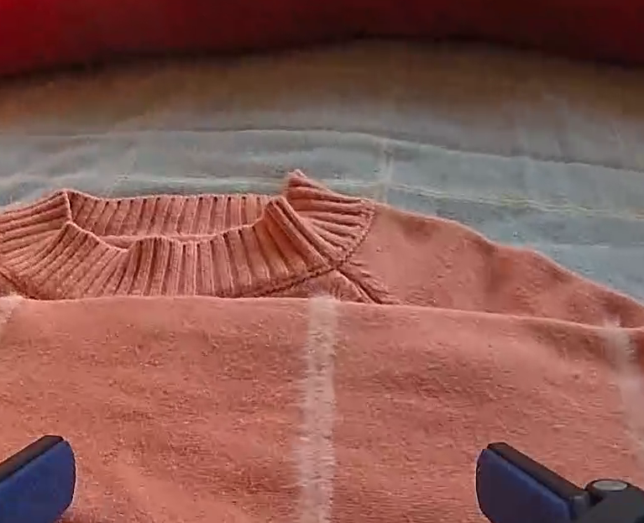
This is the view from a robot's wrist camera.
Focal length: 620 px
- Pixel (505, 3) closer than pixel (355, 438)? Yes or no?
- No.
- how far away is pixel (332, 186) from the camera in this shot
- I'd say 31.0 centimetres.
- Distance of pixel (385, 447) from the lens?
- 18.1 centimetres, roughly.
- I'd like to know how much farther pixel (170, 4) is than pixel (207, 428) from where the camera is.
- My estimate is 25.9 centimetres.
- distance from camera to pixel (583, 81)?
- 38.8 centimetres or so.
- dist pixel (505, 3) to pixel (207, 428)?
- The distance is about 37.2 centimetres.
